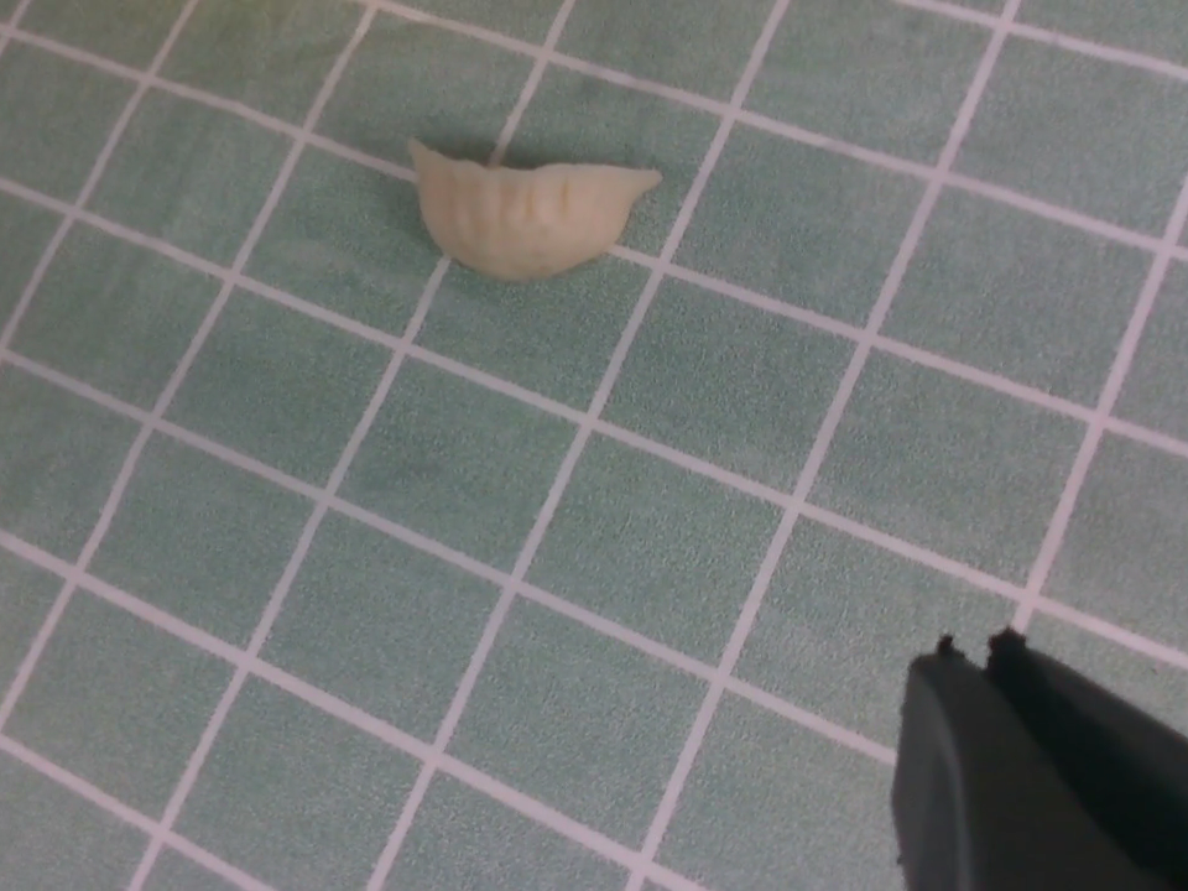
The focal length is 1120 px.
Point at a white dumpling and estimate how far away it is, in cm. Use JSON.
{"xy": [522, 218], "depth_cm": 23.4}
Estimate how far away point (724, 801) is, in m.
0.22
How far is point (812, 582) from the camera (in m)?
0.23
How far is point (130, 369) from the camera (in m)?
0.27
